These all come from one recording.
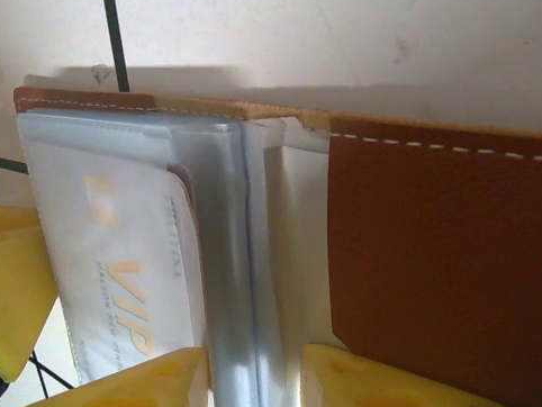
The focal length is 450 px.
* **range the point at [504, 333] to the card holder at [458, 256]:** 1.3 centimeters
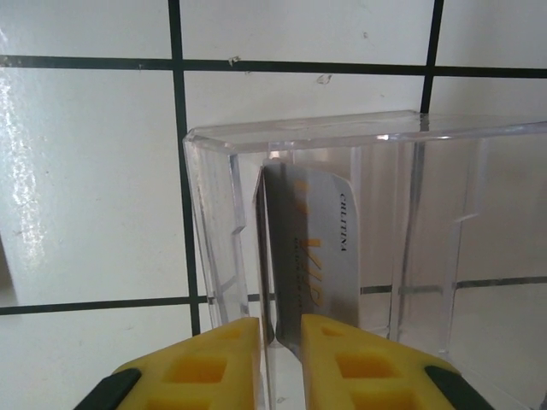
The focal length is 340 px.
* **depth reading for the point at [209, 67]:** 12.6 centimeters
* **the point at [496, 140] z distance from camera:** 14.9 centimeters
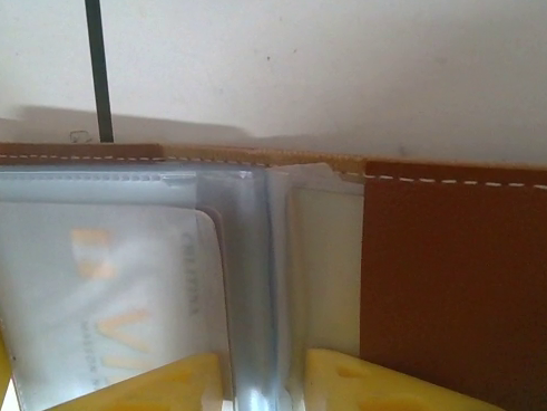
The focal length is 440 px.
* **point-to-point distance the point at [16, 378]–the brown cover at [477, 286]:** 10.9 centimeters
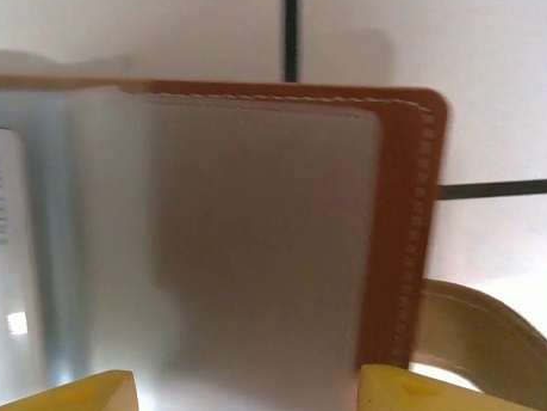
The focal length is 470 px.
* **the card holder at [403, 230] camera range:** 9.9 centimeters
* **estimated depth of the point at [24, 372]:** 9.6 centimeters
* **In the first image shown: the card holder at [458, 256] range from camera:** 6.6 centimeters
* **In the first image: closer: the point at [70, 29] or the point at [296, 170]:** the point at [296, 170]
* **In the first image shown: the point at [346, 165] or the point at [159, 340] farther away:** the point at [159, 340]
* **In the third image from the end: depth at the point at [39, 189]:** 13.2 centimeters
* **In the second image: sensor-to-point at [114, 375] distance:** 6.2 centimeters
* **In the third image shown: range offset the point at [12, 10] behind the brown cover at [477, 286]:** 2.8 centimeters
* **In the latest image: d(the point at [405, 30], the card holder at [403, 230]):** 4.6 centimeters
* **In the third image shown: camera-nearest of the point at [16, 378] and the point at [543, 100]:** the point at [543, 100]
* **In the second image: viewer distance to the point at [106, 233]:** 14.0 centimeters
